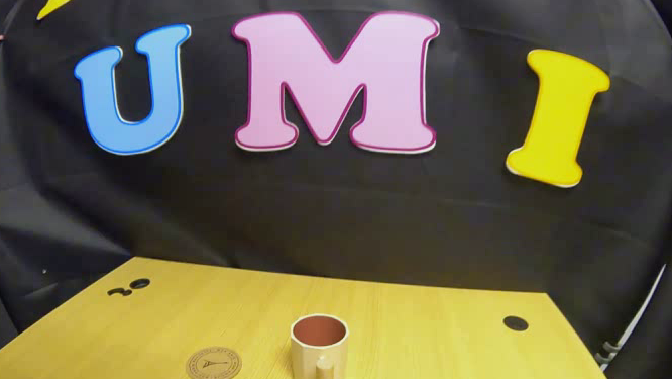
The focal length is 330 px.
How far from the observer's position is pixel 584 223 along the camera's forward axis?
0.541 meters

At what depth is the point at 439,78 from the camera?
0.526 meters

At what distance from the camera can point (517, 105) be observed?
51.3cm

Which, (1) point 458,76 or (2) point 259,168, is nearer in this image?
(1) point 458,76

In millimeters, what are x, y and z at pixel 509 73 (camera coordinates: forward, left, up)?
(498, -305, 255)

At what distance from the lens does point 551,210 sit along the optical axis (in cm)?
55.4

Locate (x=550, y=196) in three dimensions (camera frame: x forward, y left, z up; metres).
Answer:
(0.546, -0.420, 0.008)

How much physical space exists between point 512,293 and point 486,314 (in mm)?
130

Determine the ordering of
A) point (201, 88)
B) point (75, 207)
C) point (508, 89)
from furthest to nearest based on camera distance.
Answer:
point (75, 207), point (201, 88), point (508, 89)

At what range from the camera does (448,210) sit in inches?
23.58

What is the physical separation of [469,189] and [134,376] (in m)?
0.681

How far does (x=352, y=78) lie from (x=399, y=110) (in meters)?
0.101

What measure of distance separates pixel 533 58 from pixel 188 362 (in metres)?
0.831

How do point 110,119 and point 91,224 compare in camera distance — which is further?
point 91,224

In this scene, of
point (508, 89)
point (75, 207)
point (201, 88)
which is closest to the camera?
point (508, 89)

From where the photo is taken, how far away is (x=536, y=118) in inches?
19.95

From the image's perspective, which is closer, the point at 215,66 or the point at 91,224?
the point at 215,66

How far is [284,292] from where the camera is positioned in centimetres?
64.7

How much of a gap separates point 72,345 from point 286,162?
0.586 metres

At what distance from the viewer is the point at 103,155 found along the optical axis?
626 mm

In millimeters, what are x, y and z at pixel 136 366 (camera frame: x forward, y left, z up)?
(371, 320, -297)

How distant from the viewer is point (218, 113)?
0.590 m

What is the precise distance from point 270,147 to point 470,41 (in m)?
0.429
